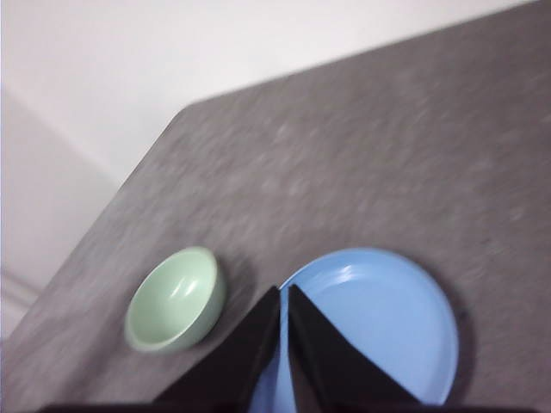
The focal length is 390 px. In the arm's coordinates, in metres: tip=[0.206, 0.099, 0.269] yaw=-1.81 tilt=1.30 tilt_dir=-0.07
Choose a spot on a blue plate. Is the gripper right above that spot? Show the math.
Blue plate: at (379, 327)
Where the gripper would land: below the image
Error right in the image: about -0.039 m
Error up in the image: about 0.137 m
Image right, in the arm's axes = (cos(yaw), sin(yaw)) = (cos(-1.81), sin(-1.81)) = (-0.237, -0.972)
Image up, in the arm's axes = (-sin(yaw), cos(yaw)) = (0.972, -0.237)
Move = error right * image right + error up * image up = -0.039 * (-0.237, -0.972) + 0.137 * (0.972, -0.237) = (0.142, 0.005) m
New position = tip + move = (0.206, 0.099) + (0.142, 0.005) = (0.348, 0.104) m
Distance to move = sqrt(0.142^2 + 0.005^2) = 0.142 m
Lined up (within 0.02 m)? 0.142 >= 0.02, so no
